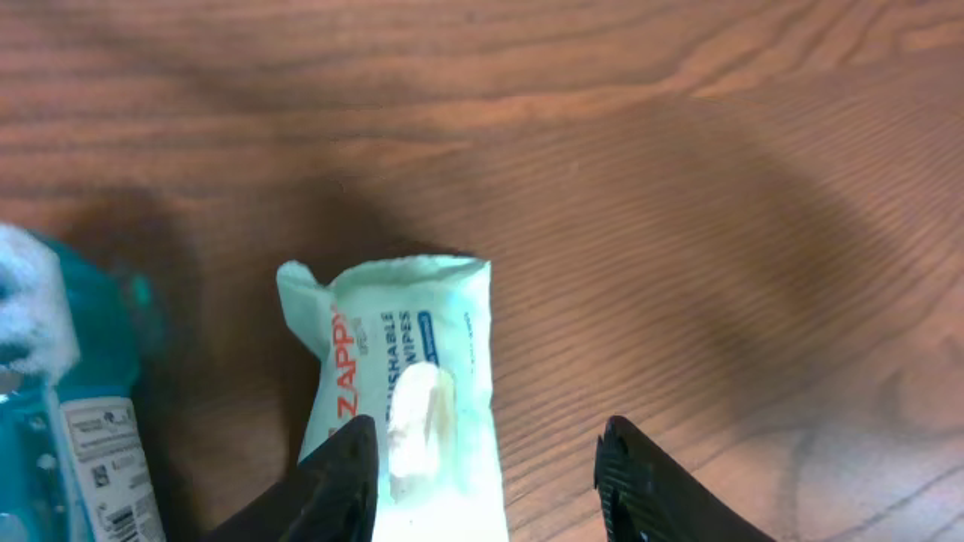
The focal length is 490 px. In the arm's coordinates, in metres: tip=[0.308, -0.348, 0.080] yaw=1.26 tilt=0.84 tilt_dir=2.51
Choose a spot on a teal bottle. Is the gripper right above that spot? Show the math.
Teal bottle: at (83, 437)
Going straight down, the gripper lands at: (429, 442)
Offset right in the picture ≈ -0.076 m
Offset up in the picture ≈ 0.000 m
Picture right, in the arm's axes = (cos(yaw), sin(yaw)) = (cos(1.26), sin(1.26)) = (0.306, 0.952)
Picture up, in the arm's axes = (-sin(yaw), cos(yaw)) = (-0.952, 0.306)
Move = offset right · picture right + offset up · picture up = -0.076 · (0.306, 0.952) + 0.000 · (-0.952, 0.306) = (-0.023, -0.072) m
Target = tip + move = (0.308, -0.348) + (-0.023, -0.072) = (0.285, -0.420) m
Distance to move = √((-0.023)² + (-0.072)²) = 0.076 m
Lined up (within 0.02 m)? 0.076 ≥ 0.02, so no
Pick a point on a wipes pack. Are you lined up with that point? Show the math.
Wipes pack: at (402, 354)
Going straight down, the gripper lands at: (429, 442)
Offset right in the picture ≈ -0.008 m
Offset up in the picture ≈ 0.024 m
Picture right, in the arm's axes = (cos(yaw), sin(yaw)) = (cos(1.26), sin(1.26)) = (0.306, 0.952)
Picture up, in the arm's axes = (-sin(yaw), cos(yaw)) = (-0.952, 0.306)
Move = offset right · picture right + offset up · picture up = -0.008 · (0.306, 0.952) + 0.024 · (-0.952, 0.306) = (-0.025, 0.000) m
Target = tip + move = (0.308, -0.348) + (-0.025, 0.000) = (0.283, -0.348) m
Distance to move = √((-0.025)² + 0.000²) = 0.025 m
Lined up (within 0.02 m)? 0.025 ≥ 0.02, so no
